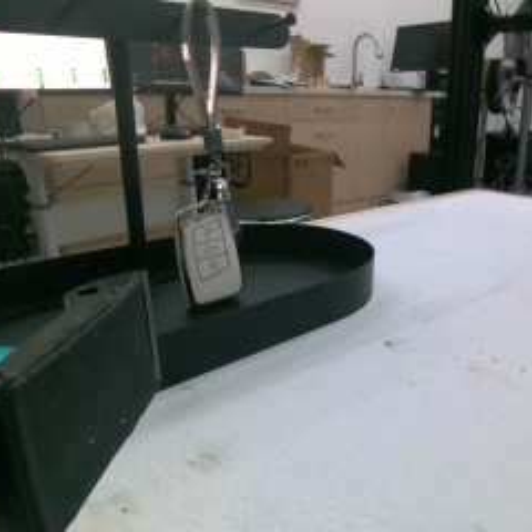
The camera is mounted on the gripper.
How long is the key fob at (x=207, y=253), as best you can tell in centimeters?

Approximately 6.3 centimetres.

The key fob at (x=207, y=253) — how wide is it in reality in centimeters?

Approximately 3.8 centimetres.

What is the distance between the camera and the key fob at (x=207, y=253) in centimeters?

Approximately 31.0 centimetres.

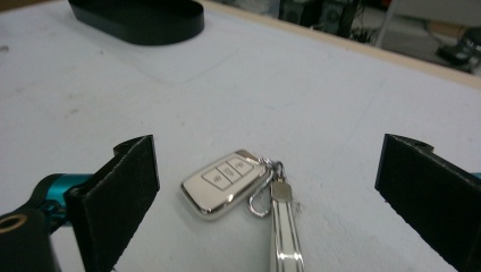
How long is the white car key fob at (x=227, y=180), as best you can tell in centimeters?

Approximately 6.6 centimetres.

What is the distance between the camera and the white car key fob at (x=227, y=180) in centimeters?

Approximately 19.3 centimetres.

